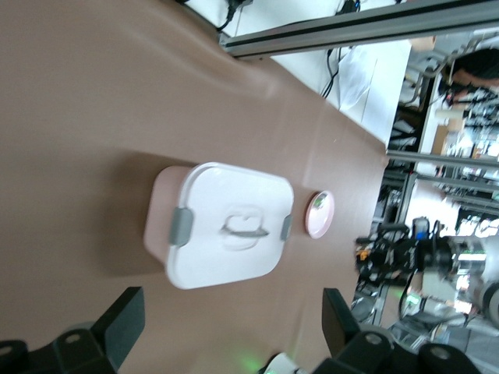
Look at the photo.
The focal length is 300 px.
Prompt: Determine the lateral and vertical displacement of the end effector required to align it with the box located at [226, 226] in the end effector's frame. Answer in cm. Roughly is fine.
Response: The gripper should go 4 cm left and 4 cm down.

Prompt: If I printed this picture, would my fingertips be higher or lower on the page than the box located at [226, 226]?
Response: In the picture, the fingertips appear lower than the box located at [226, 226].

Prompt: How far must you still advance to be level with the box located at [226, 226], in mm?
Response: Estimated 422 mm.

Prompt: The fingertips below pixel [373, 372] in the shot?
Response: No.

